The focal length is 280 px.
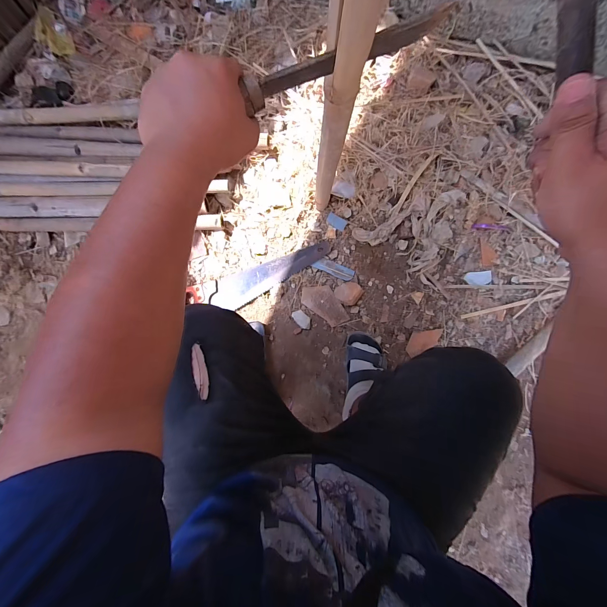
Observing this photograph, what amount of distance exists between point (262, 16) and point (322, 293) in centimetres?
102.5

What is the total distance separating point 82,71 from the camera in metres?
1.008

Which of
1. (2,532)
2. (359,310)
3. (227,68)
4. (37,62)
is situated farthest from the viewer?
(37,62)

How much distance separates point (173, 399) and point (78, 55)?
1358 mm

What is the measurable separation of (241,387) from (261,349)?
2.66 inches

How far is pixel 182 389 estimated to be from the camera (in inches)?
15.16

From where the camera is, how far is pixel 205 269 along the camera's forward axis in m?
0.858

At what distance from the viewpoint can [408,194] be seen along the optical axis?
2.866 ft

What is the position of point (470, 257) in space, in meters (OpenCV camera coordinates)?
(0.518, -0.143, 0.885)

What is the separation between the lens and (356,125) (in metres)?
0.911

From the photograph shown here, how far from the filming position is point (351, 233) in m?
0.896

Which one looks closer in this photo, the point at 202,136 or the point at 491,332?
the point at 202,136

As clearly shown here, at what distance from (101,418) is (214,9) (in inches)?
58.44

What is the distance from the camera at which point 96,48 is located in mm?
1016

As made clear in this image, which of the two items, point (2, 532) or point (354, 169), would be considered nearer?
point (2, 532)

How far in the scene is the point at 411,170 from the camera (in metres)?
0.877

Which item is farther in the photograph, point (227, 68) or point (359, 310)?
point (359, 310)

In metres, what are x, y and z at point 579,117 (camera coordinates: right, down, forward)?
(0.185, -0.125, 0.191)

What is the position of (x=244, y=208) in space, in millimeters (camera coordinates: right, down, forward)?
(-181, -293, 877)

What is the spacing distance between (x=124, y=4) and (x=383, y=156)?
1.137 metres

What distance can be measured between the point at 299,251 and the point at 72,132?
79.2cm

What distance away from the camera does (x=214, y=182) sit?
81.8 centimetres

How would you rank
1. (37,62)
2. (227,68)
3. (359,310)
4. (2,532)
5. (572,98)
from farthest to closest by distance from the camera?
(37,62) → (359,310) → (227,68) → (572,98) → (2,532)
